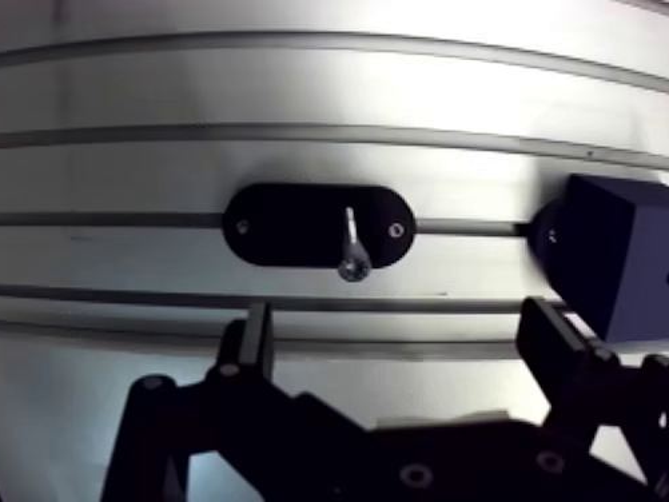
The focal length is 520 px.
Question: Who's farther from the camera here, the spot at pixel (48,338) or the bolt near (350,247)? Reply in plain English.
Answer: Seen from the camera, of the spot at pixel (48,338) and the bolt near (350,247) the further one is the spot at pixel (48,338).

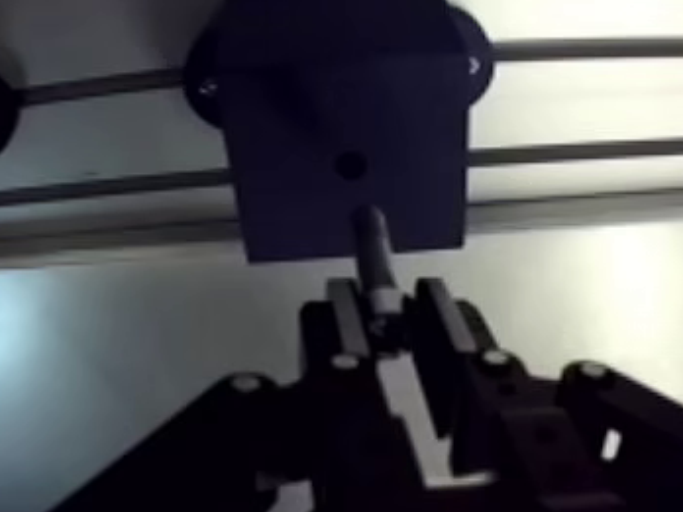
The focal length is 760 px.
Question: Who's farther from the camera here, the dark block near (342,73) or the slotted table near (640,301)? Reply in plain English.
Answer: Seen from the camera, of the dark block near (342,73) and the slotted table near (640,301) the further one is the slotted table.

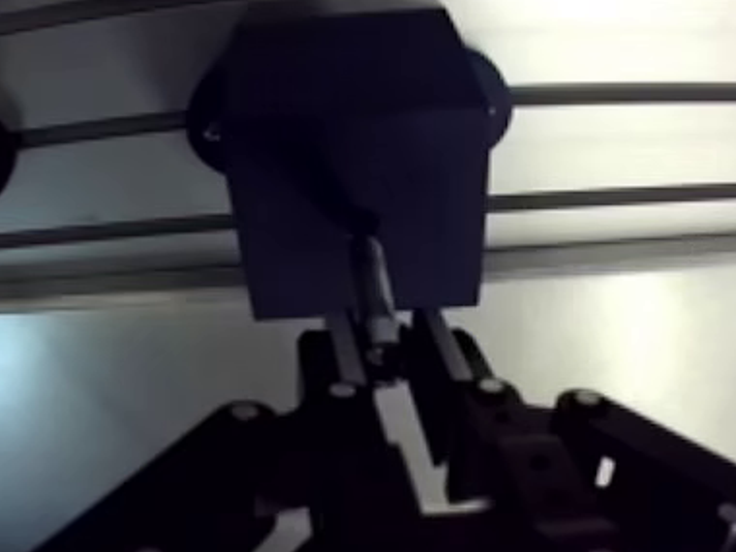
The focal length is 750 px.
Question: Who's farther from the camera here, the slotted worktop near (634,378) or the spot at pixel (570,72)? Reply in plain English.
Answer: Seen from the camera, of the slotted worktop near (634,378) and the spot at pixel (570,72) the further one is the slotted worktop near (634,378).

